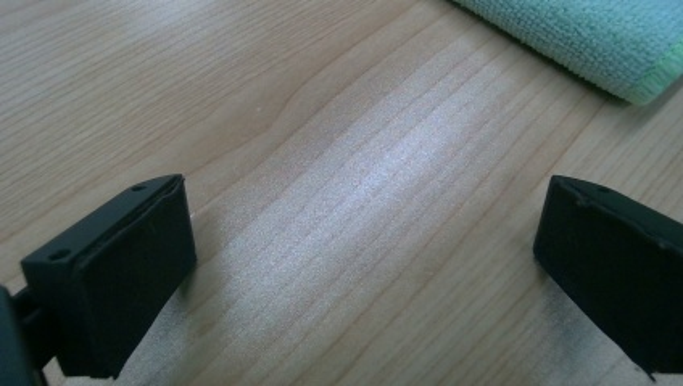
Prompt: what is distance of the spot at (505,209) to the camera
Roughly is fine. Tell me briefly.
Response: Close to 0.10 m.

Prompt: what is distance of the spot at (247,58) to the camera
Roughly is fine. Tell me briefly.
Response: Close to 0.12 m.

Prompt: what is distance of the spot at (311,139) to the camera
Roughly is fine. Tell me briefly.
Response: Close to 0.11 m.

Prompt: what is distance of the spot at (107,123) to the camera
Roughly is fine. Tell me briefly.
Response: Close to 0.11 m.

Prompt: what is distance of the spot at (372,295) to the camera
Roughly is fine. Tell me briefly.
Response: Close to 0.09 m.

